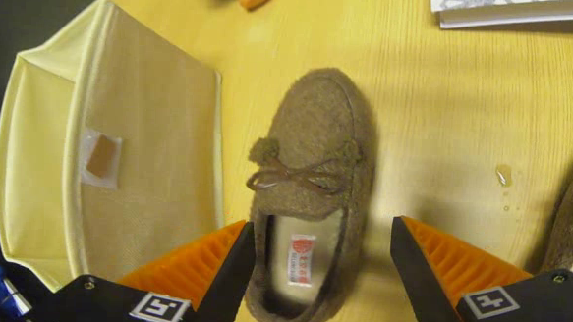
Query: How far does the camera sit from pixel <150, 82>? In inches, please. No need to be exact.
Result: 9 inches
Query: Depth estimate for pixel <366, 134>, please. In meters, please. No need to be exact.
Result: 0.20 meters
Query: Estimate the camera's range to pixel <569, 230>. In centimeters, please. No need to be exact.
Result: 16 centimeters
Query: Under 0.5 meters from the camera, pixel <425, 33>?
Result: yes
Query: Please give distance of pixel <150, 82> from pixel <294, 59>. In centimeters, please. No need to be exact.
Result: 15 centimeters
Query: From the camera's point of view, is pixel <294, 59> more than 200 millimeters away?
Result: yes
